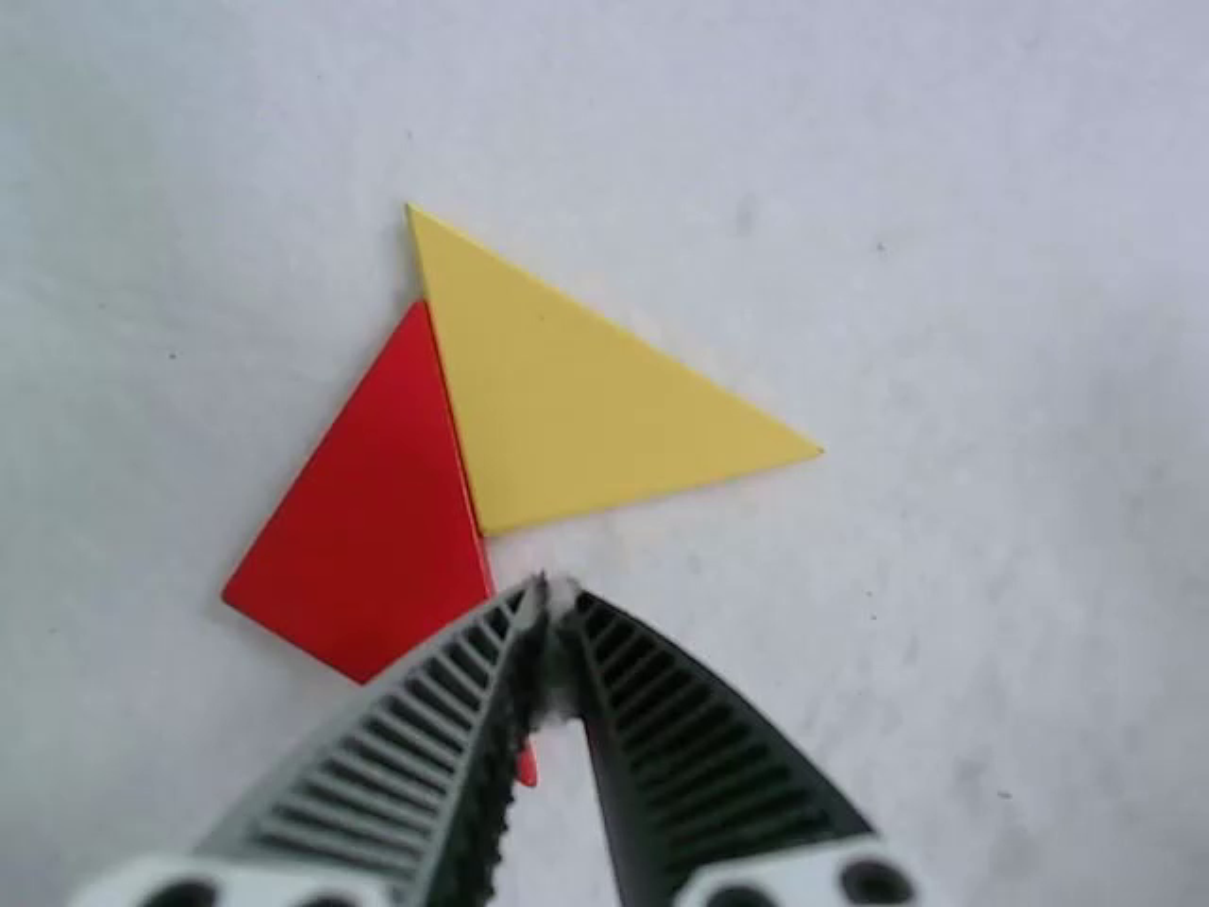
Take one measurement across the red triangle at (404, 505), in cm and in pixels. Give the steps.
Actual span ≈ 3.7 cm
Edges: (317, 447), (484, 559)
Apparent span = √((484 − 317)² + (559 − 447)²) = 201 px
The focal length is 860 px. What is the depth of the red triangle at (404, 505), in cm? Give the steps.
Depth = focal length × actual span ÷ apparent span = 860 × 3.7 ÷ 201 = 15.8 cm
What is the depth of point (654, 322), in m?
0.161
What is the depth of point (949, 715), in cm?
15.8
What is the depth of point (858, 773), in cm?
15.7
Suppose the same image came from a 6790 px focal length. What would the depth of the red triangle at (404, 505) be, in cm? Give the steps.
Depth = focal length × actual span ÷ apparent span = 6790 × 3.7 ÷ 201 = 125.0 cm
